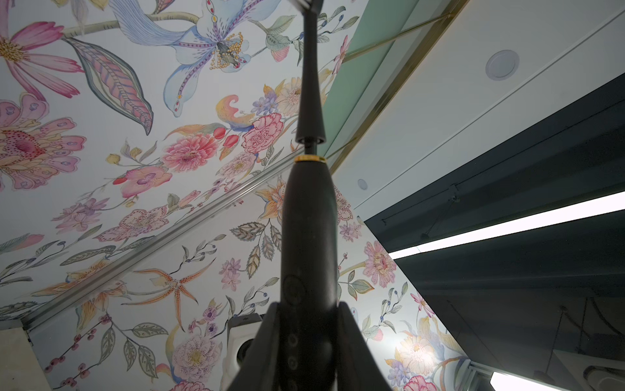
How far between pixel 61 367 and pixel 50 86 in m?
0.70

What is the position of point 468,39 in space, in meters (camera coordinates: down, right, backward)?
(-0.802, 0.902, -1.242)

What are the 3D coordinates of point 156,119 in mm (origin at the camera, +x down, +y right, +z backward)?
(-110, -254, -363)

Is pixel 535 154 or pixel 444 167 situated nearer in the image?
pixel 444 167

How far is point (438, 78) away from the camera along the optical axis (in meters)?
1.46

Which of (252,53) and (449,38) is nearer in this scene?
(252,53)

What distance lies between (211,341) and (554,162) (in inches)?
113.88

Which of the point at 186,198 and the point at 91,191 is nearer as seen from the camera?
the point at 91,191

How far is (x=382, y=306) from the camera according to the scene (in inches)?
32.81

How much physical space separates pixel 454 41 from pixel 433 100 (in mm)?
342

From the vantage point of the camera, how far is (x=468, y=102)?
1.39 meters

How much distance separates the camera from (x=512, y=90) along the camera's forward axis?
1.21 metres

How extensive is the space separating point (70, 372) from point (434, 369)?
1.10m

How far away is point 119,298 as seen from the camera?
63.1 centimetres

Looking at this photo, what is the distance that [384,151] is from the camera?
2126 mm

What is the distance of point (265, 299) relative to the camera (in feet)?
2.41

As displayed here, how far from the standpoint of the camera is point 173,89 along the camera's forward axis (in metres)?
0.34

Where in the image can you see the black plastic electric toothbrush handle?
(307, 236)
